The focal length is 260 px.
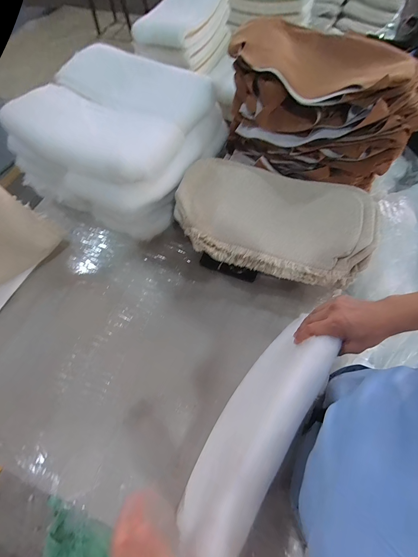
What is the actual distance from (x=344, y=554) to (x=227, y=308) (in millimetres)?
513

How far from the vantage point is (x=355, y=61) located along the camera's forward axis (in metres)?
0.621

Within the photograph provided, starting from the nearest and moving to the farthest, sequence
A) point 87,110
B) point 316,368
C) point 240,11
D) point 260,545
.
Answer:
1. point 316,368
2. point 260,545
3. point 87,110
4. point 240,11

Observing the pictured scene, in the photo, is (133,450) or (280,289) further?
(280,289)

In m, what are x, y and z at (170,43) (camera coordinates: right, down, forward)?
(-0.128, -0.785, 0.872)

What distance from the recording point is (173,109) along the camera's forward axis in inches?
25.88

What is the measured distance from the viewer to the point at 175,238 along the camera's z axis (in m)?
0.774

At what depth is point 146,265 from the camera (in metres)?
0.742

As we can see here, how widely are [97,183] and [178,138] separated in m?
0.224

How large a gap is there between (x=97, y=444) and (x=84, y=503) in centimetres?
9.9

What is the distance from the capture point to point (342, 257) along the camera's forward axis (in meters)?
0.579

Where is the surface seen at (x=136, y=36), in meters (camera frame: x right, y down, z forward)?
(-0.242, -0.814, 0.881)

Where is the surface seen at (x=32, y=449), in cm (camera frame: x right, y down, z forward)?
(-37.6, 36.7, 55.7)

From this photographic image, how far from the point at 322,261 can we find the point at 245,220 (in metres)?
0.217

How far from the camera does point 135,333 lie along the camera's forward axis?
2.150ft

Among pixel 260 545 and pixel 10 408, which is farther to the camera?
pixel 10 408

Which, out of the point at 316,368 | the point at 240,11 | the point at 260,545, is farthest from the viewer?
the point at 240,11

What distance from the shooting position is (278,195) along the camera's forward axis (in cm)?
66.8

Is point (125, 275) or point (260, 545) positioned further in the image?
point (125, 275)

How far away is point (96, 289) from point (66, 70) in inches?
24.89

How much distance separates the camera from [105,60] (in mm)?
756

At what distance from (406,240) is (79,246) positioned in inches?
39.22

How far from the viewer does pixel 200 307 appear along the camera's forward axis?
677 mm
